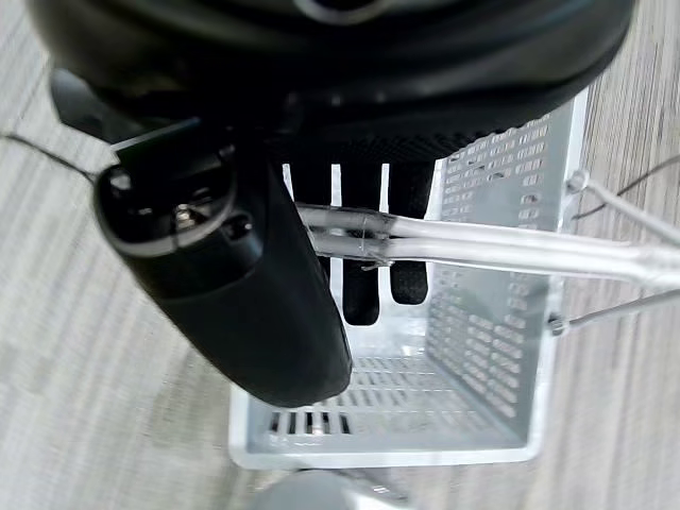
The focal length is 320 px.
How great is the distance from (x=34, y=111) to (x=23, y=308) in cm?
42.8

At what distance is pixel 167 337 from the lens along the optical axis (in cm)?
61.5

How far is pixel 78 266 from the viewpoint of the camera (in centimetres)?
63.5

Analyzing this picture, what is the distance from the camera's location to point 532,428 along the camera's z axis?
0.919 feet

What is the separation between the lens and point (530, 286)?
0.290 meters

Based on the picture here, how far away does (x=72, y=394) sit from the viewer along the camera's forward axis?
0.593 meters

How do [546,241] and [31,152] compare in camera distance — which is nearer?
[546,241]

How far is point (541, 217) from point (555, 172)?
0.132 ft

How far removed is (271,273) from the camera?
0.182 ft

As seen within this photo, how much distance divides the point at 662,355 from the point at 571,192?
66.8 cm

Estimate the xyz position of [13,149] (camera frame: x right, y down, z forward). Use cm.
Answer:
(-69.1, -24.8, 67.0)

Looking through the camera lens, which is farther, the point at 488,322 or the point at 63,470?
the point at 63,470

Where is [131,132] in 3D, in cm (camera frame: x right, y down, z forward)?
(-3.4, -2.2, 5.2)

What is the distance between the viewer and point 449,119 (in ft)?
0.198

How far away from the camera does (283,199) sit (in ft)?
0.199

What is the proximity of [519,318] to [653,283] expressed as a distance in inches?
8.41

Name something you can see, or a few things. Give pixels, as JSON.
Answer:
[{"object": "basket", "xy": [499, 352]}]

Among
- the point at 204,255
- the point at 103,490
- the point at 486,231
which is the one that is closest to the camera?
the point at 204,255
